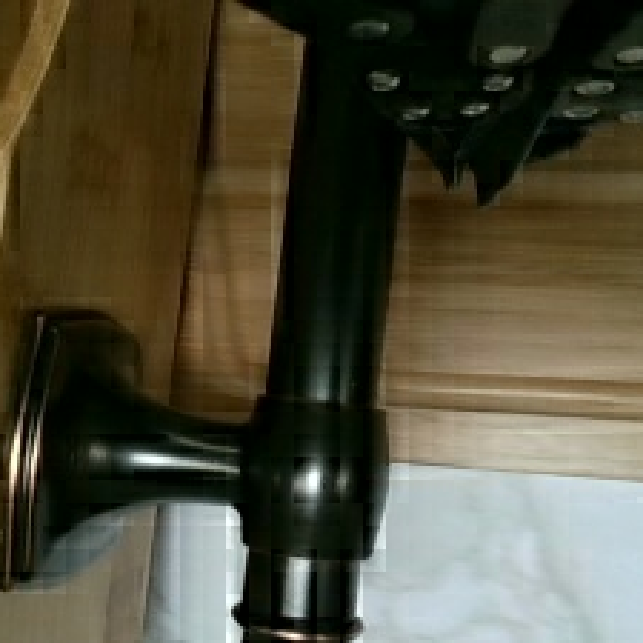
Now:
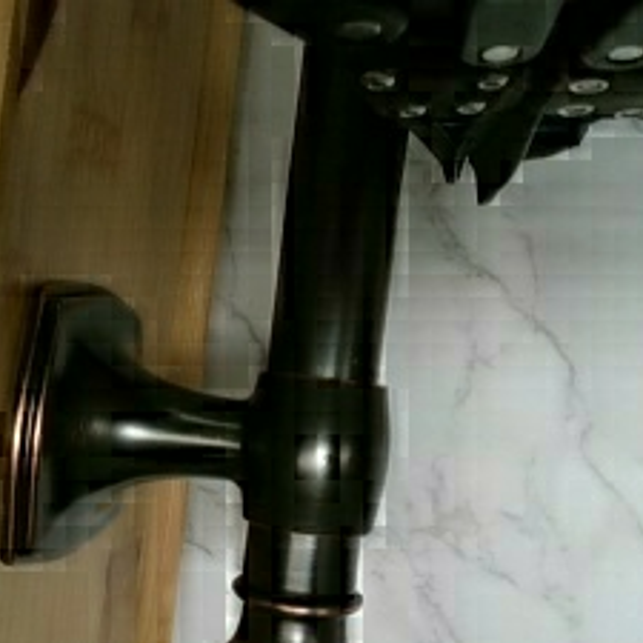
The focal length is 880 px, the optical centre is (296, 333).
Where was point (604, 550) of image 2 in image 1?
hidden
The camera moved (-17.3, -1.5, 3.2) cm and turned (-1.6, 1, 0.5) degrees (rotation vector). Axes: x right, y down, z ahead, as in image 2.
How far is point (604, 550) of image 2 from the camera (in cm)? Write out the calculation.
Match in image 1: hidden, so can't triangulate
Estimated depth ≈ 23.5 cm
